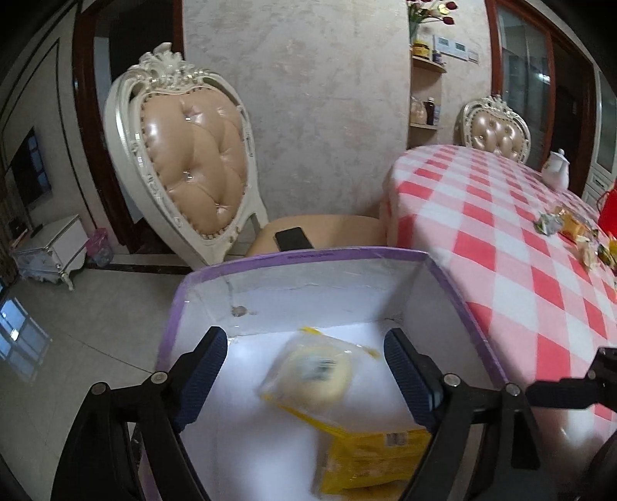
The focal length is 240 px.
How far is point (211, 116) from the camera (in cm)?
44.7
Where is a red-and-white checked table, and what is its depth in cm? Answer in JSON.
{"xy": [501, 246], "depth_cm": 21.9}
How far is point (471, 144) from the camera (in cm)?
103.7
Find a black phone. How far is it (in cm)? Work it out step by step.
Position in the image: (293, 239)
Endpoints: (275, 240), (307, 237)
Apparent size = sqrt((307 - 275)^2 + (240 - 237)^2) = 32 px
Actual size ≈ 8.9 cm
Depth = focal length * actual size / apparent size = 240 * 8.9 / 32 = 66.8 cm
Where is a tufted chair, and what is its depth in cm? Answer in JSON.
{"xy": [189, 162], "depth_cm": 40.1}
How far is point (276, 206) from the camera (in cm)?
121.3
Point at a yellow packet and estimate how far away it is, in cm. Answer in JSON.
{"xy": [370, 458], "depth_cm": 14.4}
